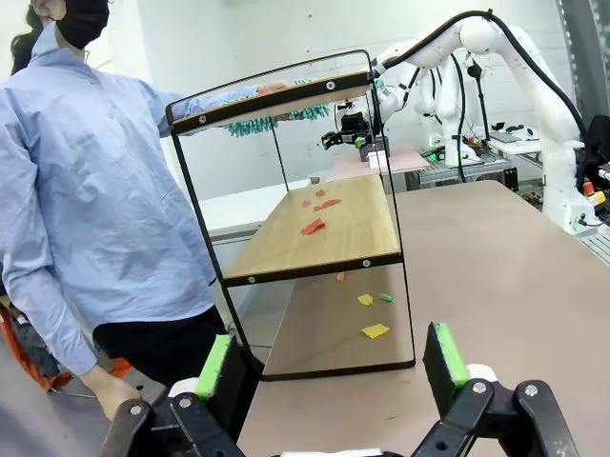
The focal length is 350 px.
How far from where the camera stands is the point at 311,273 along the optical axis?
1.198 ft

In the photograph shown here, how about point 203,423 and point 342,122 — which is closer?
point 203,423

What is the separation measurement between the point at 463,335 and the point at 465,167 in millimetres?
1692

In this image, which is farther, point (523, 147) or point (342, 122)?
point (523, 147)

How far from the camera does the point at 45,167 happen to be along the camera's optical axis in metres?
0.43

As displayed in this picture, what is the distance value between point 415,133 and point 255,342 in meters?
2.68

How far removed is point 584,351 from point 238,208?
1338 millimetres

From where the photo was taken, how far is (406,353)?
1.391 feet

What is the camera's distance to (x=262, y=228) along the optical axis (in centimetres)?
52.3

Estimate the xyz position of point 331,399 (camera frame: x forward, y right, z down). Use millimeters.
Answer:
(379, 31, 198)

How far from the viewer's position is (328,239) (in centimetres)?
42.1

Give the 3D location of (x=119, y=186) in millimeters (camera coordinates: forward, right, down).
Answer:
(523, -315, -81)

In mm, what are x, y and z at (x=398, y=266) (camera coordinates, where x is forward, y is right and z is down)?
(654, 182, 63)

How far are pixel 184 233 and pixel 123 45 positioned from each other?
176.1 centimetres

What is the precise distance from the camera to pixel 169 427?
0.09 meters

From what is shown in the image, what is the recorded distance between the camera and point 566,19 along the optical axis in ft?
8.48

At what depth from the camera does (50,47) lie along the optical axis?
1.413ft

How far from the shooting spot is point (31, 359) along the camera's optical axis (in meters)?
1.80

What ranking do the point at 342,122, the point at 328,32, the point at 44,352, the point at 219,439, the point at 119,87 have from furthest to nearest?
the point at 328,32
the point at 44,352
the point at 342,122
the point at 119,87
the point at 219,439

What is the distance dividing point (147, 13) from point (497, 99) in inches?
135.23

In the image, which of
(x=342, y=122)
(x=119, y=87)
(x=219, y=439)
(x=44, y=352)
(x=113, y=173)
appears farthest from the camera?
(x=44, y=352)

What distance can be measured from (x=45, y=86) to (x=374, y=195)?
597mm
